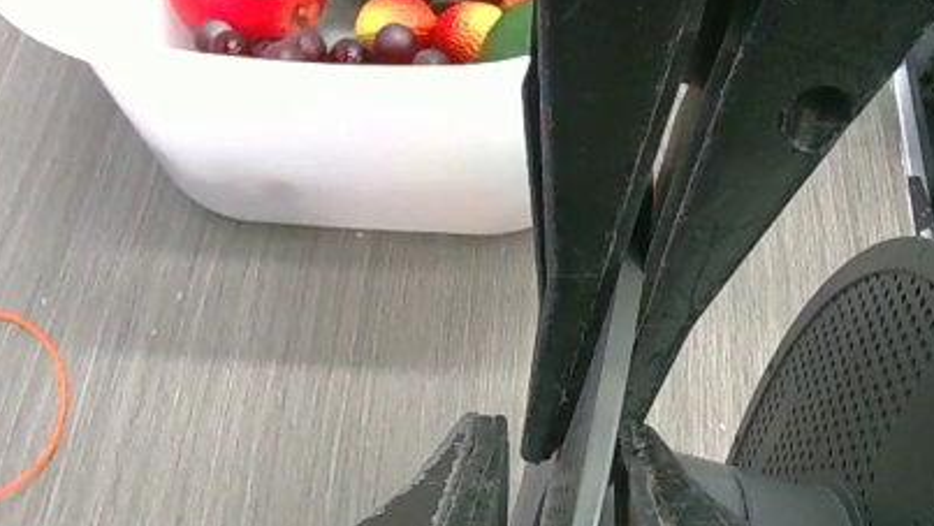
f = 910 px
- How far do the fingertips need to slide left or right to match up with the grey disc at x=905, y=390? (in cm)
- Right: 6.7 centimeters.
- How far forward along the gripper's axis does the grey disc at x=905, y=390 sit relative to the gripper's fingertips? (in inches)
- Roughly 0.8 inches.
